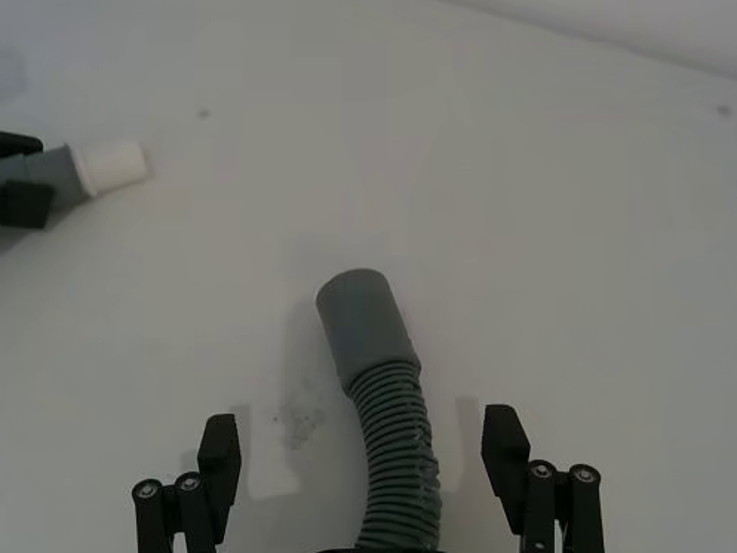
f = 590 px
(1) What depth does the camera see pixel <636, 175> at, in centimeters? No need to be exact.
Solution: From where the picture was taken, pixel <636, 175> is about 26cm away.
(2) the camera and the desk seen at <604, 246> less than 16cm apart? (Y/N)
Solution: N
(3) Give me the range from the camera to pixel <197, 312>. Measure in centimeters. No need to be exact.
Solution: Measured from the camera, pixel <197, 312> is 22cm away.
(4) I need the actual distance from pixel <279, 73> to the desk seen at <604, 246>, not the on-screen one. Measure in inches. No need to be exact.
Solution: The estimated distance from the desk seen at <604, 246> to pixel <279, 73> is 7in.
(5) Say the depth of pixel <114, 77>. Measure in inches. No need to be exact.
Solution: Seen from the camera, pixel <114, 77> lies at a depth of 11in.
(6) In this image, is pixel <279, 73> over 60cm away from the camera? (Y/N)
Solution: N
